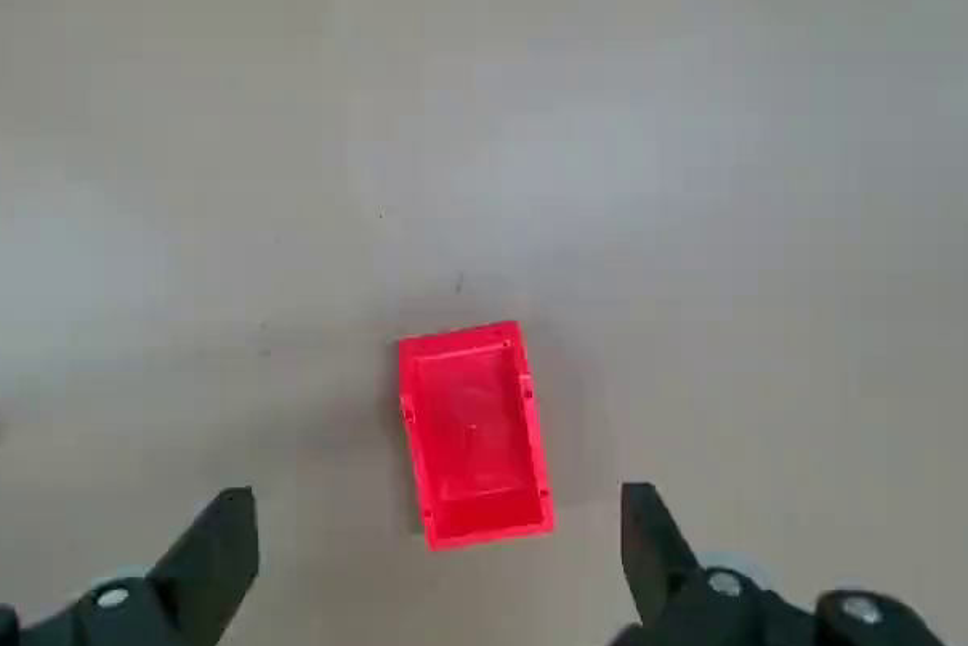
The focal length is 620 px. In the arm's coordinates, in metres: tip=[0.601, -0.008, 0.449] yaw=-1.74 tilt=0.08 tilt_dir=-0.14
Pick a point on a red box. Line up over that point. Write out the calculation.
Red box: pixel (473, 435)
Going straight down, the gripper lands at: (472, 311)
Error right in the picture ~ 0.001 m
Error up in the picture ~ -0.119 m
Picture right, in the arm's axes = (cos(yaw), sin(yaw)) = (cos(-1.74), sin(-1.74)) = (-0.168, -0.986)
Picture up, in the arm's axes = (-sin(yaw), cos(yaw)) = (0.986, -0.168)
Move = error right * picture right + error up * picture up = 0.001 * (-0.168, -0.986) + (-0.119) * (0.986, -0.168) = (-0.118, 0.019) m
Goal = tip + move = (0.601, -0.008) + (-0.118, 0.019) = (0.483, 0.011) m
Distance to move = sqrt((-0.118)**2 + 0.019**2) = 0.120 m
Lined up to begin with (within 0.02 m)? 0.120 >= 0.02, so no
